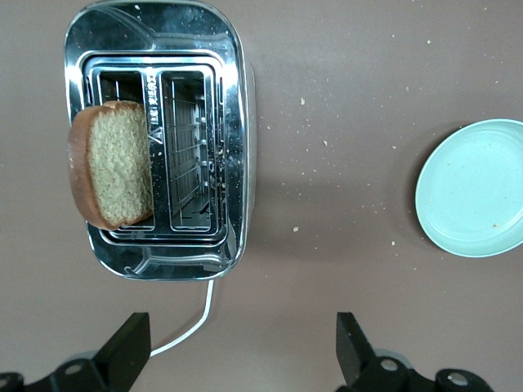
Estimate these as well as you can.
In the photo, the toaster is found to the left of the gripper.
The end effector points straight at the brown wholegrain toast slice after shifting 11 centimetres to the left and 10 centimetres up.
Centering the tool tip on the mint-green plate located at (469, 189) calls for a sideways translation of 31 centimetres to the right.
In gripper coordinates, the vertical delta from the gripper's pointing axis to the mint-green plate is 5 centimetres up.
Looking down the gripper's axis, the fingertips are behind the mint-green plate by 30 centimetres.
